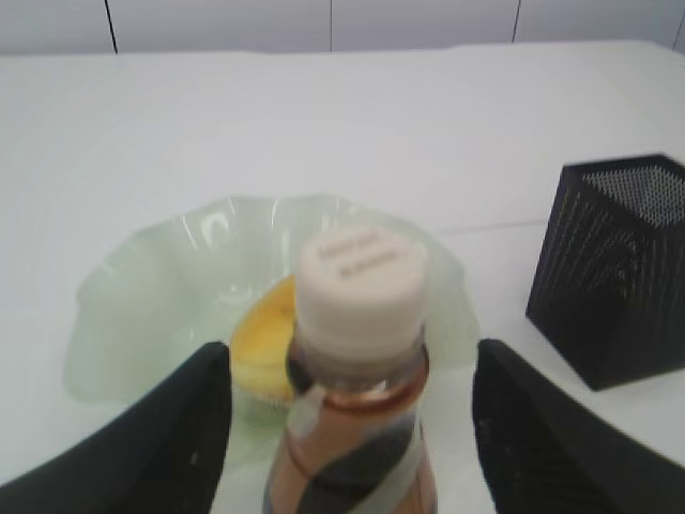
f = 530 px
Alignment to the brown Nescafe coffee bottle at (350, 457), two components please: lateral and vertical. (in meters)
0.001 m to the left and 0.014 m down should do it.
